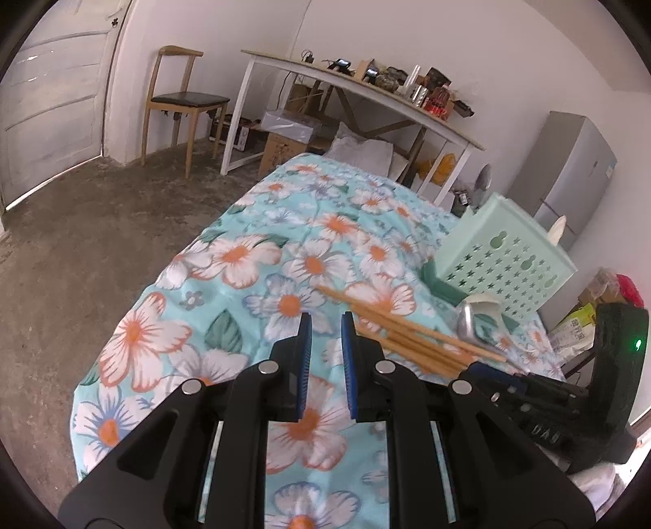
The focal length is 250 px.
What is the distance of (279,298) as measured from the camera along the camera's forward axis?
176 millimetres

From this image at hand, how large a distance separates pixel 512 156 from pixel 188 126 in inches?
106.45

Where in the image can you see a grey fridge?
(570, 171)

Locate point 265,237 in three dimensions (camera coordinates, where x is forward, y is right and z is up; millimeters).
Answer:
(216, -54, 20)

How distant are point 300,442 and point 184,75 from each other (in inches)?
68.70

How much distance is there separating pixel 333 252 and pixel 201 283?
120mm

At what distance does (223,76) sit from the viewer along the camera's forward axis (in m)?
1.340

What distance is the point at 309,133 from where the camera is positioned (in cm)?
119.4

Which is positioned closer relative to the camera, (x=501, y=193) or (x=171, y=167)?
(x=171, y=167)

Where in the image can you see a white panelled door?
(53, 94)

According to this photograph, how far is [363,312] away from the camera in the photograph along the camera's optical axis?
7.92 inches

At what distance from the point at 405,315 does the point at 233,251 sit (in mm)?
160

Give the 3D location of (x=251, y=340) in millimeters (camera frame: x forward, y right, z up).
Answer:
(144, -47, -51)

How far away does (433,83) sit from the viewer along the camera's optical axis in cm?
137.2

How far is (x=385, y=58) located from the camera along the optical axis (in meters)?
1.621

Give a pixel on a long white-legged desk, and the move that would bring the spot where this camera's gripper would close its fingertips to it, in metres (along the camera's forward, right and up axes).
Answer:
(366, 94), offset (0.751, 0.169, 0.731)

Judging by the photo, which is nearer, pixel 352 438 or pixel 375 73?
pixel 352 438

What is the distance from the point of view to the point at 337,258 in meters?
0.230

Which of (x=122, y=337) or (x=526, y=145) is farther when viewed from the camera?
(x=526, y=145)

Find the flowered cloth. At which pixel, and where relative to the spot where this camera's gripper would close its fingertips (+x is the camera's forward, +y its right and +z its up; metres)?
(244,261), offset (0.058, -0.064, 0.033)

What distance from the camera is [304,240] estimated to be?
0.760ft
